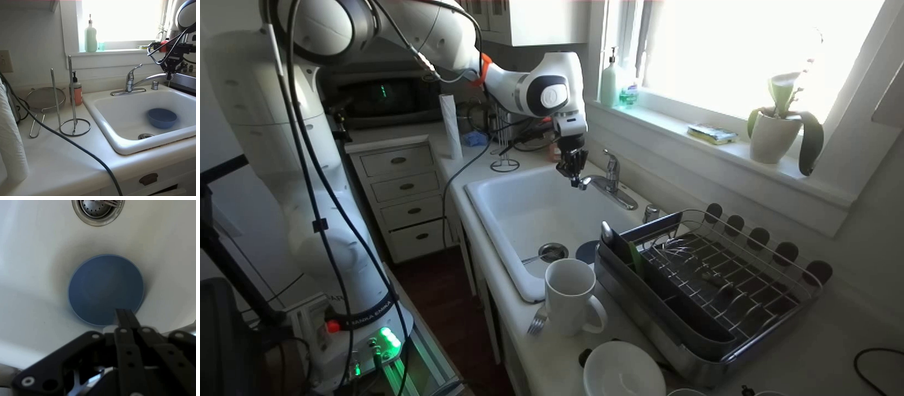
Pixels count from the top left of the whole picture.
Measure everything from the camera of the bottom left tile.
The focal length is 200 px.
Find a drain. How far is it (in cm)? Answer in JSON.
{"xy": [95, 209], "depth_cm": 43.7}
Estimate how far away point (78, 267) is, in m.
0.418
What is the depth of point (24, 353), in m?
0.342
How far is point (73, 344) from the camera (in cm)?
11.1
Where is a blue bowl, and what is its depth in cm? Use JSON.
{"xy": [106, 288], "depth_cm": 49.1}
